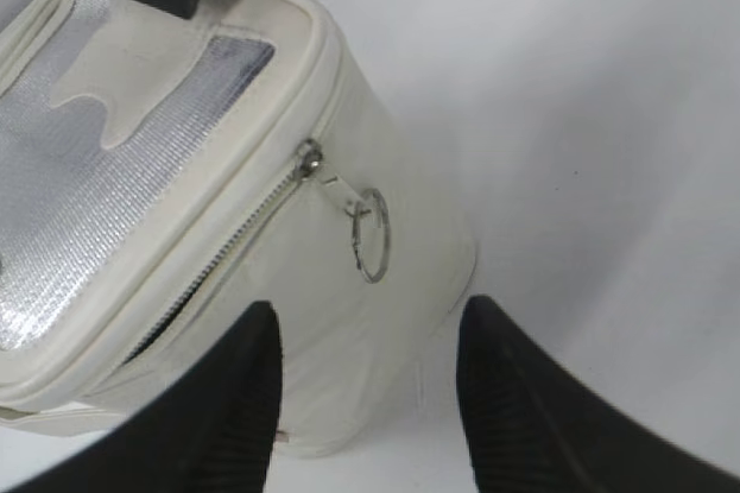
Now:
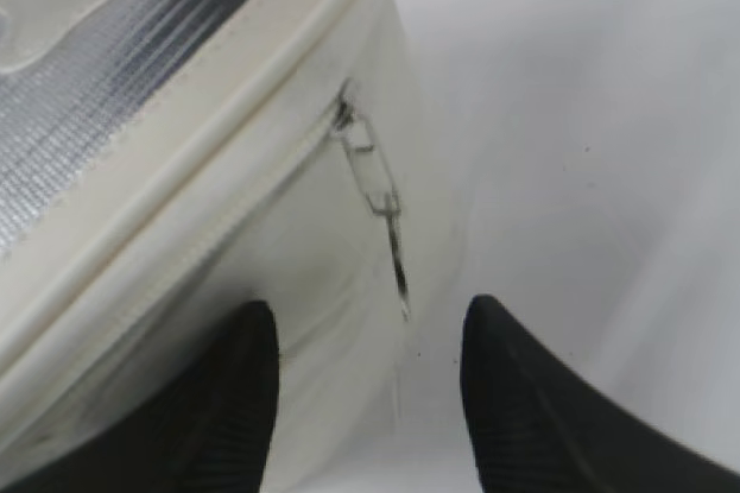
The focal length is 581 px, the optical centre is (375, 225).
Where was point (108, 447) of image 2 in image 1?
on the gripper
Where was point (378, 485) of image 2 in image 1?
[379, 450]
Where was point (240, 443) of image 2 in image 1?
on the gripper
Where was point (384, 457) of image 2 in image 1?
[384, 429]
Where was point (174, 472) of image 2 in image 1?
on the gripper
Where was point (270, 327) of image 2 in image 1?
on the gripper
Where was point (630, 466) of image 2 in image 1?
on the gripper
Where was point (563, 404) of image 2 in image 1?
on the gripper
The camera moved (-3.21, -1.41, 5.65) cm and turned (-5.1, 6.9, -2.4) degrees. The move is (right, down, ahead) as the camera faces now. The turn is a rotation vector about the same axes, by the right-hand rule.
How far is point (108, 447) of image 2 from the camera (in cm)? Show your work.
Match in image 1: it moves with the camera, so can't triangulate
Estimated depth ≈ 7.1 cm
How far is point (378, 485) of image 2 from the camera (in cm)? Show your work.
Match in image 1: (379, 450)
Lens distortion: small
With the camera's turn undone = (379, 450) rotated by (5.1, -6.9, 2.4) degrees = (301, 392)
Disparity in y = 392 − 485 = -93 px
Pixels from centre = 392 − 225 = 167 px
Depth = (focal length × move down − pixels from centre × move ahead) ÷ disparity = (581 × (-1.41) − 167 × 5.65) ÷ (-93) = (-819.21 − 943.55) ÷ (-93) = -1762.76 ÷ (-93) = 19.0 cm
